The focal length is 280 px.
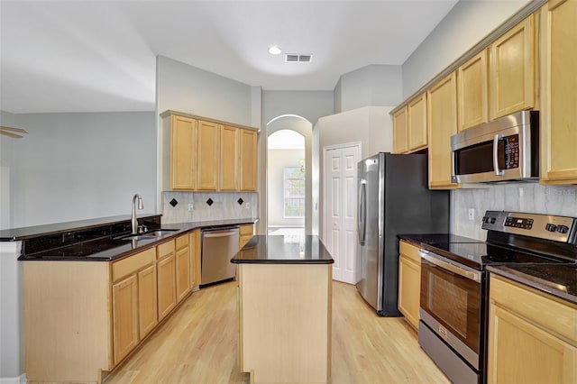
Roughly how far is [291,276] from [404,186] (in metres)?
1.74

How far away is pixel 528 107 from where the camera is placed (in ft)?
5.60

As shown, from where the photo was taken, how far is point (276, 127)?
20.9 ft

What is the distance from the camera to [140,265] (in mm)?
2365

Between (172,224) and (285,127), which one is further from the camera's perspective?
(285,127)

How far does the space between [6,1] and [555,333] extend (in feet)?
16.5

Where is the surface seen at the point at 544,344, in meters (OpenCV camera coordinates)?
(1.16, 0.69, 1.28)

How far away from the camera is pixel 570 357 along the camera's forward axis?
3.82ft

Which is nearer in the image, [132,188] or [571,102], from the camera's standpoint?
[571,102]

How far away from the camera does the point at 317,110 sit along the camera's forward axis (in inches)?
209

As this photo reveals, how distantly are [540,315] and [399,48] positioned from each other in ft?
11.5

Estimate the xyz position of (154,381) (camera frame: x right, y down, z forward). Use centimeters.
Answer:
(-95, 134, 200)

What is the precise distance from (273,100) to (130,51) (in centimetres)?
236

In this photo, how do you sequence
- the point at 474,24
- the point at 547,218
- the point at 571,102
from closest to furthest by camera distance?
the point at 571,102 < the point at 547,218 < the point at 474,24

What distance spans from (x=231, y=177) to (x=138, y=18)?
2.28m

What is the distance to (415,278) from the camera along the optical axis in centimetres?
263

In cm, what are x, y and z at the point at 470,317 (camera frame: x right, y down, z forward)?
(113, 79, 177)

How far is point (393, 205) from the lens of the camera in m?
2.98

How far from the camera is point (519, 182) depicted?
6.75ft

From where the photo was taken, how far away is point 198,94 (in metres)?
4.42

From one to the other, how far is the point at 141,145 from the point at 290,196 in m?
5.50

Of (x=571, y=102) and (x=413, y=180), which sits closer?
(x=571, y=102)

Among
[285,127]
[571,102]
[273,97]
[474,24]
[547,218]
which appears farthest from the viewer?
[285,127]
